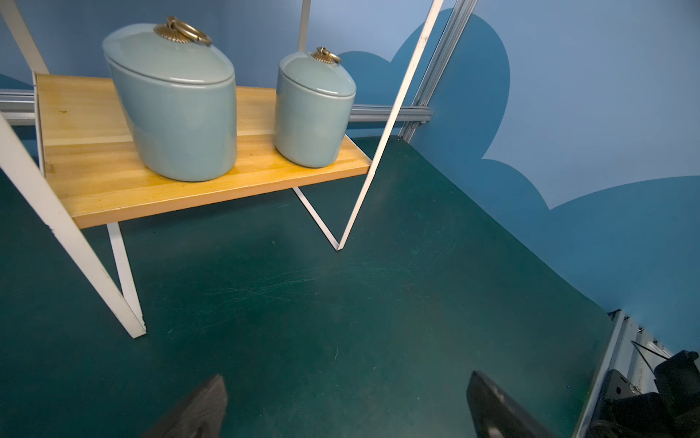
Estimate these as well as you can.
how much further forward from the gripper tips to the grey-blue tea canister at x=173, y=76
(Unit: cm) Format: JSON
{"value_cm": 11.3}
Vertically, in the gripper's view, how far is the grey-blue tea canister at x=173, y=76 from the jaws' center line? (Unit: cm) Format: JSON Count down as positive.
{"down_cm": -10.3}
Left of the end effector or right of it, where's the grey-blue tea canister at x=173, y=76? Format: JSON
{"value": "left"}
